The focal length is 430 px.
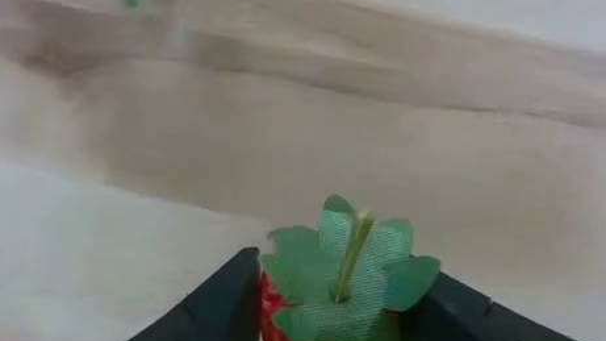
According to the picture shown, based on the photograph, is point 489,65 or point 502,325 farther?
point 489,65

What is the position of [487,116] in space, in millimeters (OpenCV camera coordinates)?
(42, -12, 100)

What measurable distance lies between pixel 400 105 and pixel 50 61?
0.294 feet

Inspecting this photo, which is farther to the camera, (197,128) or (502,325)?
(197,128)

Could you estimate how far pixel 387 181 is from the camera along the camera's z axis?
4.14 inches

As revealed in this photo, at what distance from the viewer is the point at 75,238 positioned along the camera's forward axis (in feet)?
0.387

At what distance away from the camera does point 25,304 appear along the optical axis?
12.4 cm

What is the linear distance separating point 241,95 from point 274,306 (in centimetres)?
5.1

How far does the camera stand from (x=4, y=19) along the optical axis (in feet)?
0.359

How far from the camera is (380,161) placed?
0.104 metres

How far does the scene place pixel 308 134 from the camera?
4.15 inches

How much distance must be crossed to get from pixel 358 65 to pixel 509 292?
0.067 metres

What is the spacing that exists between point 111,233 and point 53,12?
0.193 feet

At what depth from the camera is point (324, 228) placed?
85 mm

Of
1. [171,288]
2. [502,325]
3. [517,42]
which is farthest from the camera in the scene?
[171,288]

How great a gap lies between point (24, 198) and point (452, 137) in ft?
0.380

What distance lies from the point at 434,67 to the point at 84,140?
0.090 m

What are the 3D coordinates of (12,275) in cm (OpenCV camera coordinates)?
(-8.6, 3.1, 12.3)

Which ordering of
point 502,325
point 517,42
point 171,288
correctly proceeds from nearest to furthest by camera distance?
point 502,325 → point 517,42 → point 171,288

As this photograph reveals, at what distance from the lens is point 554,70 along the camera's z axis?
0.317 feet

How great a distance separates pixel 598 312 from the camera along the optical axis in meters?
0.104

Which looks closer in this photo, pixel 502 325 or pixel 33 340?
pixel 502 325

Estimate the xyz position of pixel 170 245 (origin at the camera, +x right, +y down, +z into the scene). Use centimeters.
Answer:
(-3.6, 2.0, 11.5)
